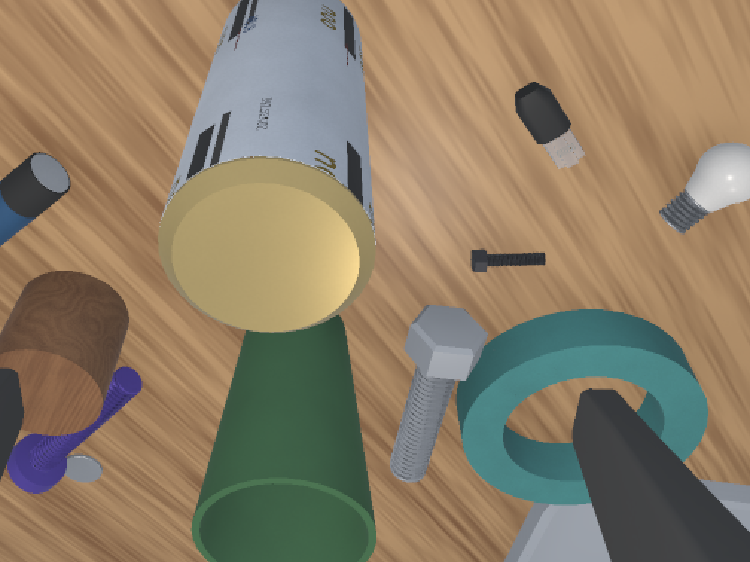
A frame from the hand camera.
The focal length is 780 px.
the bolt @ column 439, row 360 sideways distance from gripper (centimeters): right 6
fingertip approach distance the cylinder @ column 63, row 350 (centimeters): 16
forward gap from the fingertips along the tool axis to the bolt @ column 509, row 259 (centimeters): 19
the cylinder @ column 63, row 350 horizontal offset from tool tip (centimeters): left 10
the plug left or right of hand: right
